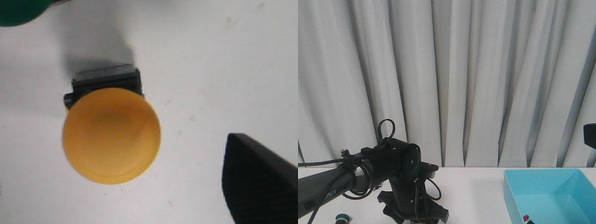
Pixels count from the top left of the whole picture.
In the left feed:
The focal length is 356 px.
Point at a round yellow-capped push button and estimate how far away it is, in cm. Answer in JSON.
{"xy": [111, 133], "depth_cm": 14.3}
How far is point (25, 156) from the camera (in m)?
0.222
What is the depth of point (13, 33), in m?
0.211
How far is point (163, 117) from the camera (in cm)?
22.2
